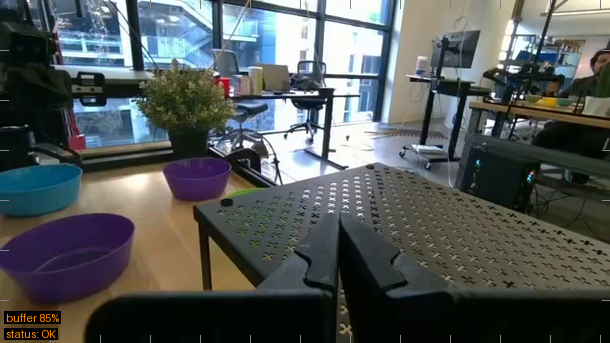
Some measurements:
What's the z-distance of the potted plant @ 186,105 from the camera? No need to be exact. Depth: 0.6 m.
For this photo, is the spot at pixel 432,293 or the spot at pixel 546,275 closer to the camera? The spot at pixel 432,293, it seems.
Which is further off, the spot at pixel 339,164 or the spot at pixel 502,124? That's the spot at pixel 339,164.
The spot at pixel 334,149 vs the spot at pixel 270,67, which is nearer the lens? The nearer one is the spot at pixel 270,67.
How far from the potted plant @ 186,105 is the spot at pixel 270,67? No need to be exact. About 2.2 m, straight-line.
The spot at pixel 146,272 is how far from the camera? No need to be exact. I'd estimate 0.4 m.
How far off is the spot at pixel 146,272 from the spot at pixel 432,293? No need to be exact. I'd say 0.4 m.
